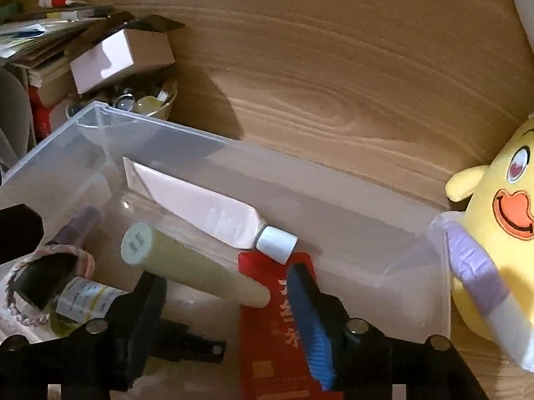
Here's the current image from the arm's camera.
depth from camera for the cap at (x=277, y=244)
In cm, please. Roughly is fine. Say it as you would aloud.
Nineteen centimetres.
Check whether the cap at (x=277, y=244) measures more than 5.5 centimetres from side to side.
No.
